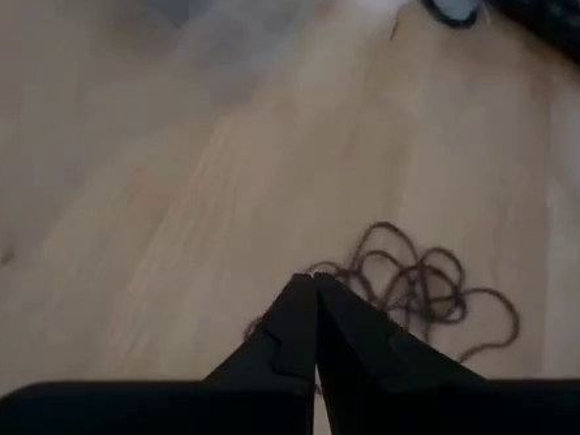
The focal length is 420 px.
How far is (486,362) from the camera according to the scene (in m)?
0.264

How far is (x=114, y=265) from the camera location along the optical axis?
199 millimetres

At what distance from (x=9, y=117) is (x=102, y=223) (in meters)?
0.071

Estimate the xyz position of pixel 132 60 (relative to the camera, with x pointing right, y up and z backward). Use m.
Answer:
(-0.093, 0.092, -0.243)

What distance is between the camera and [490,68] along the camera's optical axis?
385mm

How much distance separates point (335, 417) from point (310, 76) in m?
0.253

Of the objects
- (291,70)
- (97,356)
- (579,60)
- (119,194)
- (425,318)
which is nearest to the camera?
(97,356)

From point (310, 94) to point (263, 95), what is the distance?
0.035 metres

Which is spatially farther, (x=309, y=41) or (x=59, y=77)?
(x=309, y=41)

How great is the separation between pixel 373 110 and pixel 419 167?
53 mm

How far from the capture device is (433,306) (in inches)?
10.35

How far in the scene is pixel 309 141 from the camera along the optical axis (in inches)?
10.73

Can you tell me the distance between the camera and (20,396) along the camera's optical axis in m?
0.034

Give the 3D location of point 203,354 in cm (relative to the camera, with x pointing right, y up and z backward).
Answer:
(-4.1, -6.6, -20.0)

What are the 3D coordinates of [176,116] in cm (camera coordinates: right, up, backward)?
(-6.5, 5.8, -24.0)

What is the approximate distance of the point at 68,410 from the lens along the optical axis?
0.035m

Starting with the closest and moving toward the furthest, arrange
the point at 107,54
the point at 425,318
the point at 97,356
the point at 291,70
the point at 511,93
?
the point at 97,356 < the point at 107,54 < the point at 425,318 < the point at 291,70 < the point at 511,93

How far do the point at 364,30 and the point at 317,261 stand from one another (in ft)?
0.662

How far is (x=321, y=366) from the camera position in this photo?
9.0 centimetres

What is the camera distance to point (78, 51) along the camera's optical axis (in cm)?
23.1

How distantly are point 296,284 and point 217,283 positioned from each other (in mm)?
127

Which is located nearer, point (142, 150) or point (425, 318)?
point (142, 150)
